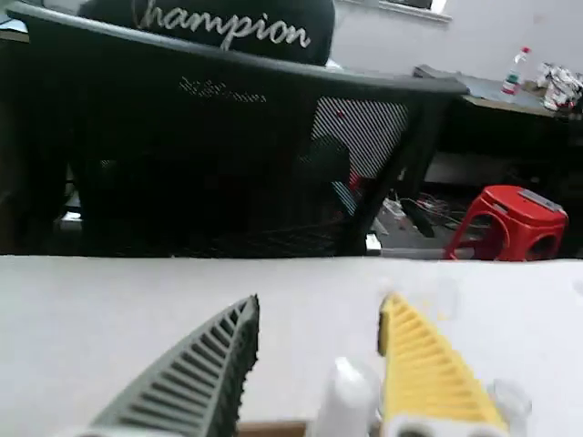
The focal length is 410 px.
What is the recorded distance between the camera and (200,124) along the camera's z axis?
0.545 metres

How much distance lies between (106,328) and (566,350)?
0.464 metres

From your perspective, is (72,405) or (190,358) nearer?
(190,358)

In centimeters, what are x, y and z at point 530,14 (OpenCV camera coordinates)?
(122.6, -106.4, 212.6)

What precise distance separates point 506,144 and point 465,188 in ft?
0.986

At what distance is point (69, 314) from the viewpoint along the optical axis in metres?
0.397

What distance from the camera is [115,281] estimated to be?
0.444 meters

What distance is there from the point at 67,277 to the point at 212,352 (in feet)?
1.340

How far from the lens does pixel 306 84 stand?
51.2 centimetres

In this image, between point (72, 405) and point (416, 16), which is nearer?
point (72, 405)

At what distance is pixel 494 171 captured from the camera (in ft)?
7.227

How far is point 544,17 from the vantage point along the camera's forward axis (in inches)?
84.13

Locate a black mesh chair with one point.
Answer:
[229,137]

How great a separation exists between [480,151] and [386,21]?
2.627 ft

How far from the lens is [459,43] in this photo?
2146 millimetres

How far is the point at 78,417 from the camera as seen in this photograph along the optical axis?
31.5cm

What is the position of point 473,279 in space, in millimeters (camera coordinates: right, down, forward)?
(225, 76, 518)

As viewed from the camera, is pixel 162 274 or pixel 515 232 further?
pixel 515 232
